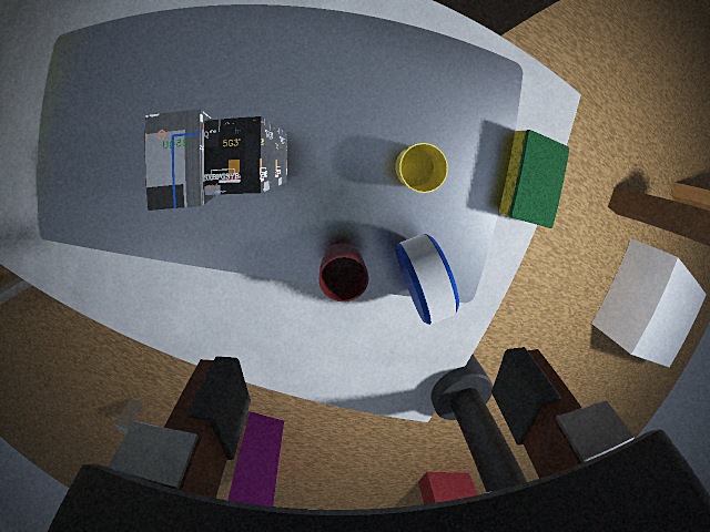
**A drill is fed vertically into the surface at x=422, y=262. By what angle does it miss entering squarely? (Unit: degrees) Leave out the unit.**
47

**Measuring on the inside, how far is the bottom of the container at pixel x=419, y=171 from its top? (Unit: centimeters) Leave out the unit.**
3.2

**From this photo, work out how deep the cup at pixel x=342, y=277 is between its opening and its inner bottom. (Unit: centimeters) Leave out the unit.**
4.7

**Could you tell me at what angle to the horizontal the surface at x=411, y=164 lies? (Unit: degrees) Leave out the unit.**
0

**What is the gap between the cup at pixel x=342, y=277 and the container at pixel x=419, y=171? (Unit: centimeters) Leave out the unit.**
7.9

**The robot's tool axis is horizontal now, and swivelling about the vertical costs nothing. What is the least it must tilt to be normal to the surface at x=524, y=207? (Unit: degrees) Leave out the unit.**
90

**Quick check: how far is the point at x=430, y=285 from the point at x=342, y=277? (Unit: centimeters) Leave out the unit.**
10.9

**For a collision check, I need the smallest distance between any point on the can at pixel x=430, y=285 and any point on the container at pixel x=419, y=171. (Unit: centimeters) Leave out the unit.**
3.9

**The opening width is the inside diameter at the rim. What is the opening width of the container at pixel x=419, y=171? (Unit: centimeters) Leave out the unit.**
4.4

